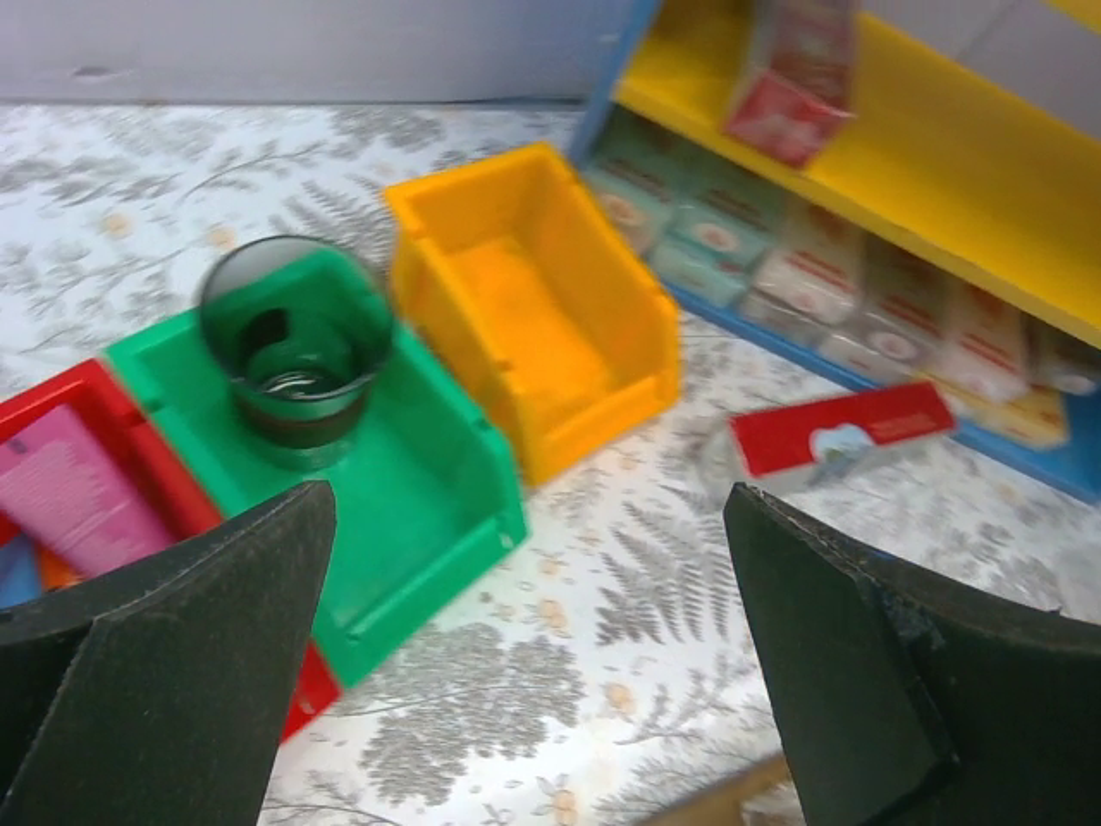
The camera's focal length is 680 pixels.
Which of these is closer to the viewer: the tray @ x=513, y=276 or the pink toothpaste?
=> Closer: the pink toothpaste
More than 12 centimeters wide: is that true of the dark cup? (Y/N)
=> N.
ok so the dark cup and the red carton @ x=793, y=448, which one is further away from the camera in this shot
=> Looks like the red carton.
